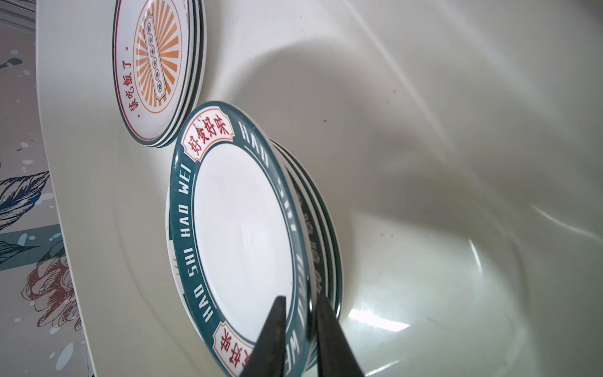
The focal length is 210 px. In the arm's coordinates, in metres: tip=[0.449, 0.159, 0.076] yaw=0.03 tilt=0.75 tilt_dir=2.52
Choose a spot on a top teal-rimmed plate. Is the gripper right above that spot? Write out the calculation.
Top teal-rimmed plate: at (241, 228)
Where the gripper would land: (321, 286)
Gap right in the picture ≈ -0.078 m
Gap up in the picture ≈ 0.015 m
Picture right, in the arm's axes = (cos(yaw), sin(yaw)) = (cos(0.03), sin(0.03)) = (1.000, 0.030)
Picture up, in the arm's axes = (-sin(yaw), cos(yaw)) = (-0.030, 1.000)
Move = gap right · picture right + gap up · picture up = -0.078 · (1.000, 0.030) + 0.015 · (-0.030, 1.000) = (-0.078, 0.013) m
Goal = tip + move = (0.449, 0.159) + (-0.078, 0.013) = (0.371, 0.172) m
Length of the move = √((-0.078)² + 0.013²) = 0.079 m
Lined up (within 0.02 m)? 0.079 ≥ 0.02, so no
